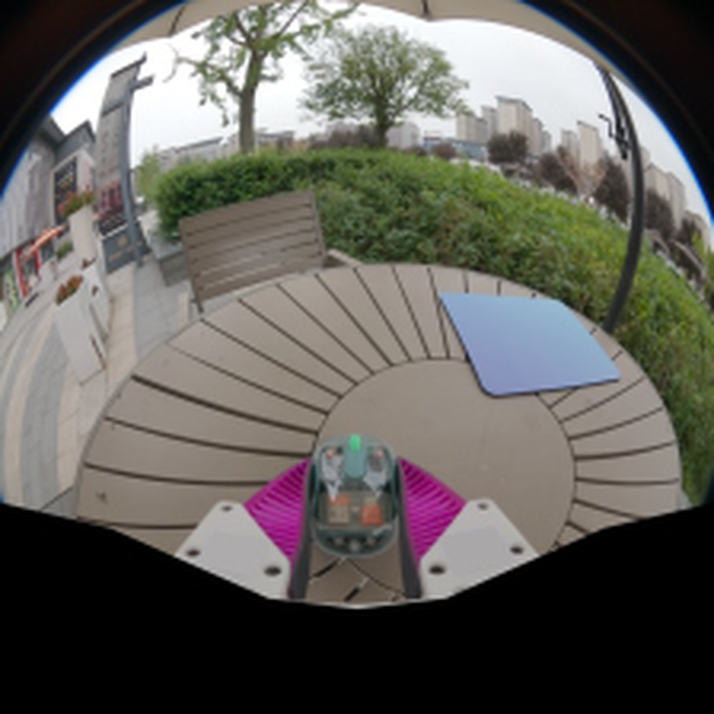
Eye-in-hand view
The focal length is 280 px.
distance from camera to the point at (584, 310)?
Options: 242 mm | 115 mm | 1073 mm | 509 mm
Answer: 1073 mm
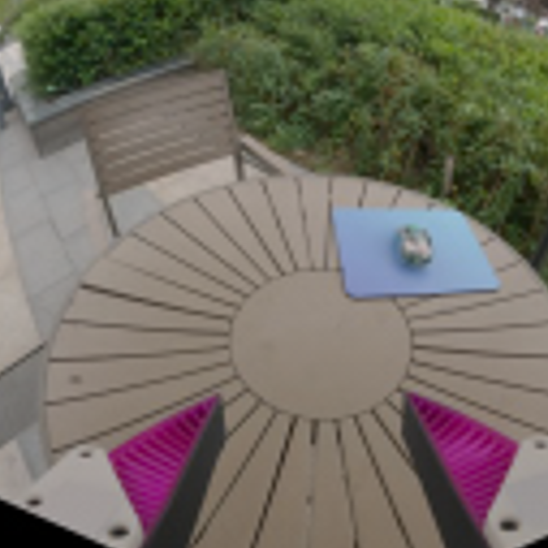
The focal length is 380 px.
distance from camera to the point at (166, 412)?
Options: 250 mm | 425 mm
Answer: 425 mm
